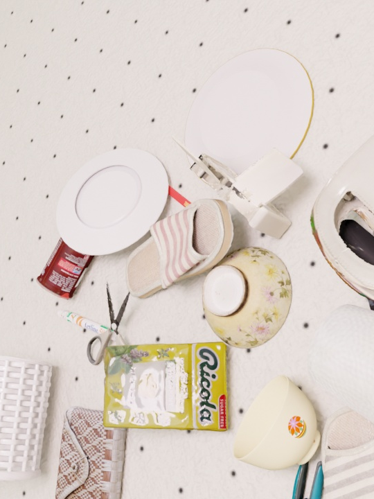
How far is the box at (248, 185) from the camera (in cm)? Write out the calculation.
Edge pixels: (175, 142), (303, 172)
Physical size ≈ 17.5 cm
Size in the image = √((303 - 175)² + (172 - 142)²) = 131 px
Focal length ≈ 640 px
Depth = focal length · physical size / size in the image = 640 · 17.5 / 131 = 85.5 cm
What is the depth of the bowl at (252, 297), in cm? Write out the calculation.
Edge pixels: (248, 247), (248, 349)
Physical size ≈ 14.2 cm
Size in the image = 349 - 247 = 102 px
Depth = focal length · physical size / size in the image = 640 · 14.2 / 102 = 89.1 cm
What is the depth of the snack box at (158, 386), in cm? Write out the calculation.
Edge pixels: (104, 385), (227, 385)
Physical size ≈ 17.3 cm
Size in the image = 227 - 104 = 123 px
Depth = focal length · physical size / size in the image = 640 · 17.3 / 123 = 90.0 cm
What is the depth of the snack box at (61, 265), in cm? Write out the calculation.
Edge pixels: (74, 250), (51, 292)
Physical size ≈ 8.3 cm
Size in the image = √((74 - 51)² + (292 - 250)²) = 48 px
Depth = focal length · physical size / size in the image = 640 · 8.3 / 48 = 110.7 cm
